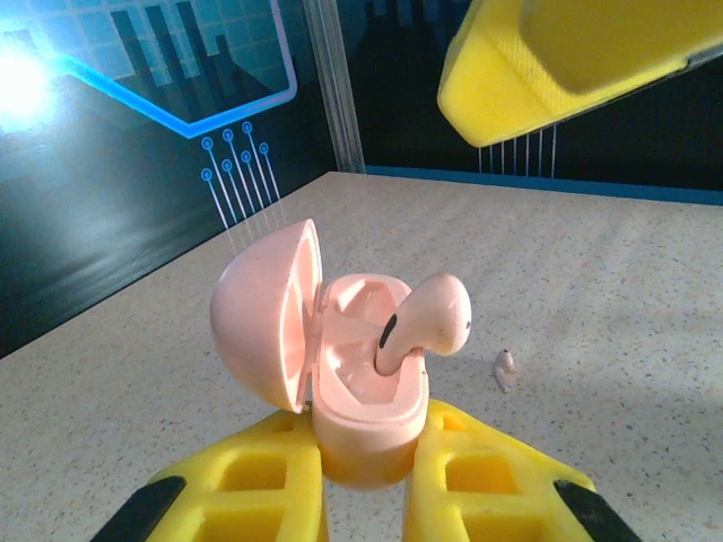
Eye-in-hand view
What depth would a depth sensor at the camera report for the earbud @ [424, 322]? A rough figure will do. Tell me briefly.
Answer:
Approximately 8 centimeters.
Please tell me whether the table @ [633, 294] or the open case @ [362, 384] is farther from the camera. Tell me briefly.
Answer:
The table, by depth.
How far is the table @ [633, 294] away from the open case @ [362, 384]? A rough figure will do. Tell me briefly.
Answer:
Estimated: 38 centimeters.
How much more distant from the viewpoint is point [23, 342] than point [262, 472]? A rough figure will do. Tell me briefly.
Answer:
Something like 42 centimeters.
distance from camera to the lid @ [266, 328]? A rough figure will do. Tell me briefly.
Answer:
Approximately 7 centimeters.
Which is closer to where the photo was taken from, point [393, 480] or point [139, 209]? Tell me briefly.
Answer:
Point [393, 480] sits closer.
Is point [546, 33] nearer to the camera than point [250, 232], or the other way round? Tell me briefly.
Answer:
Point [546, 33] is nearer the lens.
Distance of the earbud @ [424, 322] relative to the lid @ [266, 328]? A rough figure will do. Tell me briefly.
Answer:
3 centimeters or so.
